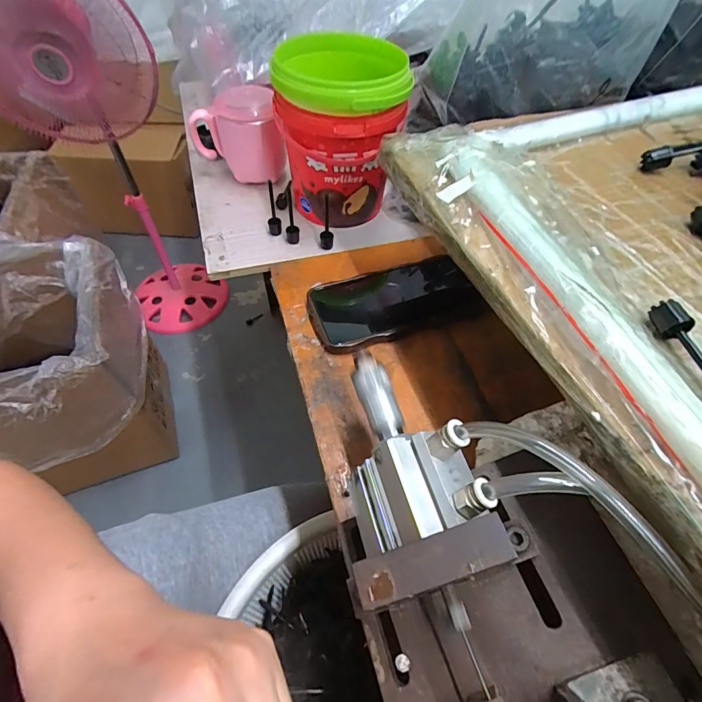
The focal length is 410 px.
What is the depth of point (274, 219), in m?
0.431
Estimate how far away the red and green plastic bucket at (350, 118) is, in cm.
44.2
